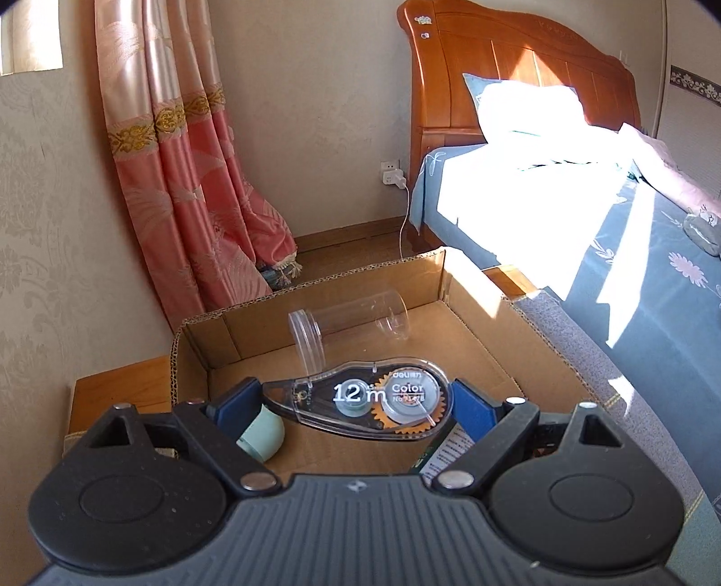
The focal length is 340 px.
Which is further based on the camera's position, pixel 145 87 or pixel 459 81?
pixel 459 81

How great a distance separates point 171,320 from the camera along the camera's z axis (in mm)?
750

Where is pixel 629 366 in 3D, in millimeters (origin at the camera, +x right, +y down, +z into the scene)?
(573, 134, 523)

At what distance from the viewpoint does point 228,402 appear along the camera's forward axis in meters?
0.112

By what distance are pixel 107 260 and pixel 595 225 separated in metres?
1.108

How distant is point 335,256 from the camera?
140.0 centimetres

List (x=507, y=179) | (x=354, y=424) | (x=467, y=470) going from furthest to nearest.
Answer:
(x=507, y=179), (x=354, y=424), (x=467, y=470)

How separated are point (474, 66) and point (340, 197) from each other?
785mm

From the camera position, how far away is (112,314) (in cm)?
45.4

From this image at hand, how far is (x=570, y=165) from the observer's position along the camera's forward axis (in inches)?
42.30

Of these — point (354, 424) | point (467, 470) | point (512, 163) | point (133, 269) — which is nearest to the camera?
point (467, 470)

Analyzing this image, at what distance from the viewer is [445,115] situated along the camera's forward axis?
3.513ft

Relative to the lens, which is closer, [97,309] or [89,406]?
[89,406]

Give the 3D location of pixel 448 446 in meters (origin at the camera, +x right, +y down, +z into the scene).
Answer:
(0.047, 0.074, 0.159)

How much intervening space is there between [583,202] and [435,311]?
831mm

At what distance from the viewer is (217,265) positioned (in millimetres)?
728

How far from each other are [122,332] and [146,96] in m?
0.428

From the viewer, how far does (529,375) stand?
23.4cm

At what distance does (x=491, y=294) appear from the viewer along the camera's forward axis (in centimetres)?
26.4

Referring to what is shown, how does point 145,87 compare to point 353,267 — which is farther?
point 353,267

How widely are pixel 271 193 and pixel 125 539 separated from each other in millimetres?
1308

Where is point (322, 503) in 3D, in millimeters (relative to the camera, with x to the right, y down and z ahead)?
(-6, 37, 53)

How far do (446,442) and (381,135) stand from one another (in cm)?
132.2
